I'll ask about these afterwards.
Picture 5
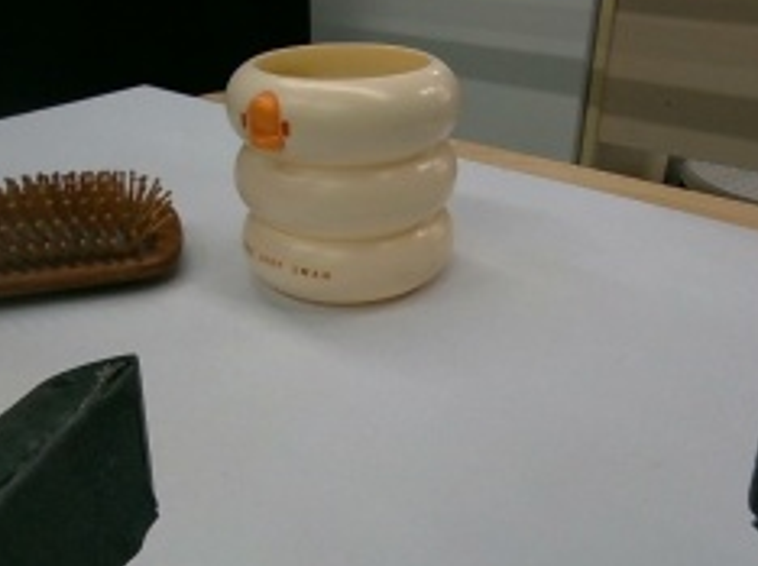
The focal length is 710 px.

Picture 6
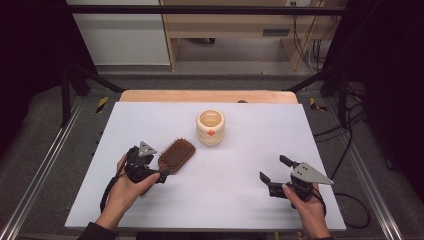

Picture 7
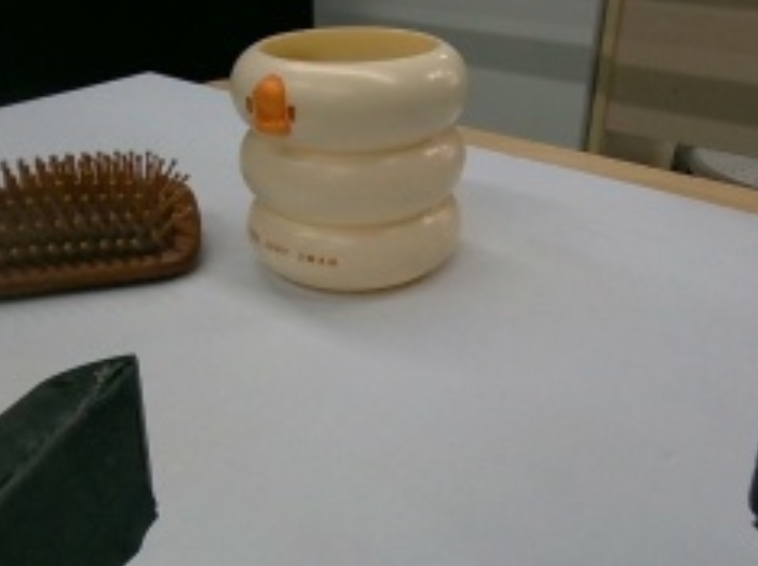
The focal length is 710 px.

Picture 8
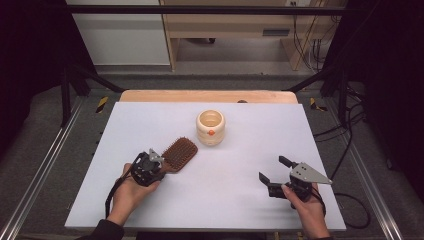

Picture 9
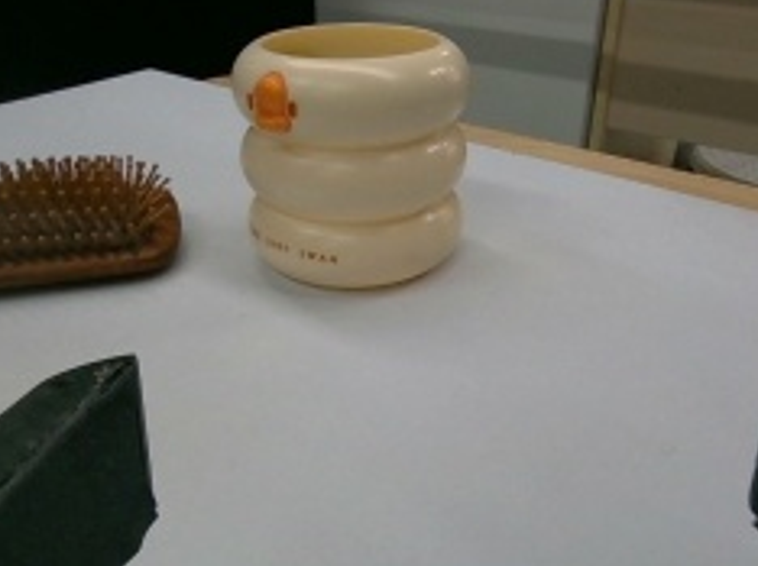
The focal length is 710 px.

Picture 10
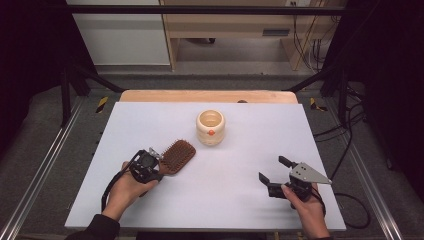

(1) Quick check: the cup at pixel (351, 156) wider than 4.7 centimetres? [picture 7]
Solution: Yes
